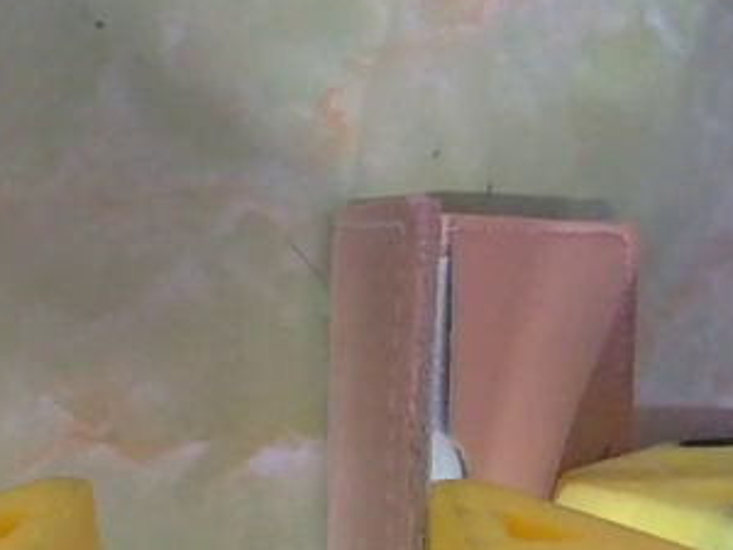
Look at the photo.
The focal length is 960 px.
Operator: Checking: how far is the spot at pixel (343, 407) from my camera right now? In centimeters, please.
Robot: about 16.8 centimetres
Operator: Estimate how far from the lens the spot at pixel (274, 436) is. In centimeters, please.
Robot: about 16.6 centimetres
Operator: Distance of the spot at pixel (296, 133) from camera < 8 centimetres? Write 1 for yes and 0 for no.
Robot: 0
